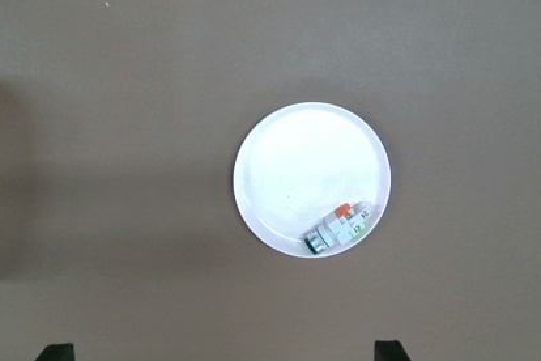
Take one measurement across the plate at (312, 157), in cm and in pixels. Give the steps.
Physical size ≈ 18.6 cm
Edge pixels: (233, 180), (390, 180)
Size in the image = 390 - 233 = 157 px
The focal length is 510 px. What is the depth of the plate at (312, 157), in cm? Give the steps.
Distance = focal length · physical size / size in the image = 510 · 18.6 / 157 = 60.4 cm
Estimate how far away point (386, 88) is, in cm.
59.6
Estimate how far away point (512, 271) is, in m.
0.620
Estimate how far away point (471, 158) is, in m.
0.603
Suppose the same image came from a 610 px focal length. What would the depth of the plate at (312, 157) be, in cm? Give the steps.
Distance = focal length · physical size / size in the image = 610 · 18.6 / 157 = 72.3 cm
